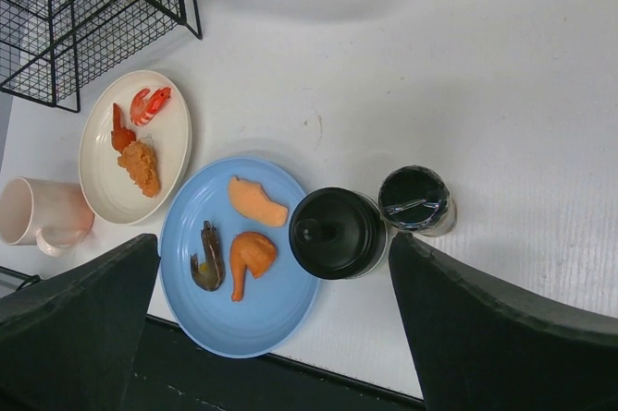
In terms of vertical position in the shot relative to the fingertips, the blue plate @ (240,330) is further down.
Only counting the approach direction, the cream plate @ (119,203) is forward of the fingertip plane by 9.5 in.
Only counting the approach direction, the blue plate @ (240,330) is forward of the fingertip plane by 2.8 in.
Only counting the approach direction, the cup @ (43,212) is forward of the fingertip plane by 8.3 in.
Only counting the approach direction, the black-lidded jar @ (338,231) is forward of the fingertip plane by 2.5 in.
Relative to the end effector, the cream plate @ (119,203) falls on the left.
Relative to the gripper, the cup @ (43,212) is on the left.
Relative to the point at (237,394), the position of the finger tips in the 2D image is higher.
